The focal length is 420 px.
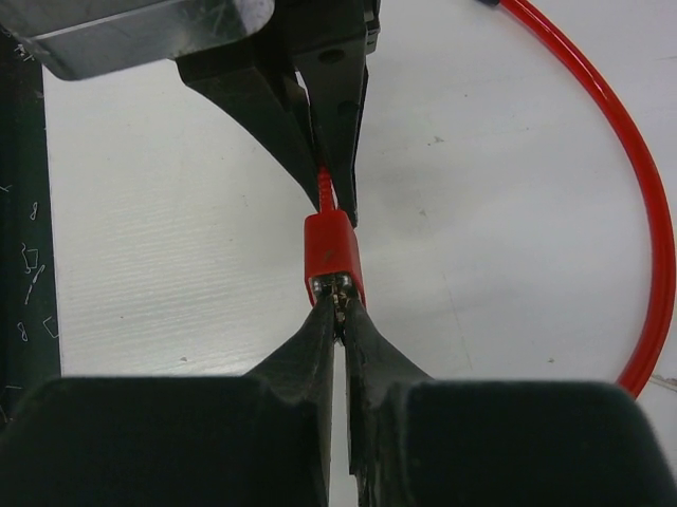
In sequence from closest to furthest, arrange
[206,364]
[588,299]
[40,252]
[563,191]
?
1. [206,364]
2. [40,252]
3. [588,299]
4. [563,191]

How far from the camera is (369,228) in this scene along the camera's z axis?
28.0 centimetres

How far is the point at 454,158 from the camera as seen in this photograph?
0.997ft

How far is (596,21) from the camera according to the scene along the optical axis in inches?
14.24

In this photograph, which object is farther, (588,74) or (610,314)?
(588,74)

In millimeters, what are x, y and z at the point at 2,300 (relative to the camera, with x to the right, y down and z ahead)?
(-211, 26, 255)

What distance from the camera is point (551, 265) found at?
29.0cm

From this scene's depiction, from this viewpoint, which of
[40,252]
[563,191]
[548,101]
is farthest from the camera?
[548,101]

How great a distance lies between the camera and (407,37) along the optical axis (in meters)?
0.331

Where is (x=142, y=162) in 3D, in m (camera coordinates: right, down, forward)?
(-0.133, -0.064, 0.274)

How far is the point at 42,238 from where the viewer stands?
0.268 m

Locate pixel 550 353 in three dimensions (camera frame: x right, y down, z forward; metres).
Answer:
(0.137, 0.063, 0.271)

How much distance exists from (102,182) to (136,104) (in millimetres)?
62

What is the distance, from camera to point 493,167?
306 millimetres

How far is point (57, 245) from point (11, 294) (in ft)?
0.146

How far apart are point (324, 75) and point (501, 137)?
0.754ft

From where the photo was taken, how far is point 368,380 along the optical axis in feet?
0.251

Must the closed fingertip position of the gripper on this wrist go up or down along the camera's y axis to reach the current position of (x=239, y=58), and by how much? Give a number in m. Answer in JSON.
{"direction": "up", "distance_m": 0.074}

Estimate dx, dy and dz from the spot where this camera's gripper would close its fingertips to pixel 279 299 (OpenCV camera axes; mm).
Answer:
(-38, 7, 110)

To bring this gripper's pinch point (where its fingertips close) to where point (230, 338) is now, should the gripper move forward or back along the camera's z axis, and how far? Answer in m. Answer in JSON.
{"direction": "forward", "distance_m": 0.100}

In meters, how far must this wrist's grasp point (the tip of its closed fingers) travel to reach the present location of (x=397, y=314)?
0.123

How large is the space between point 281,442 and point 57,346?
0.269 meters

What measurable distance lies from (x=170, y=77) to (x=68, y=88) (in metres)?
0.068

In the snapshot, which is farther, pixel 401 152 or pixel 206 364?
pixel 401 152

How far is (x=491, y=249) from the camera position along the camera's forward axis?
28.7 centimetres

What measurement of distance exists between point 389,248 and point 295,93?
0.146 m
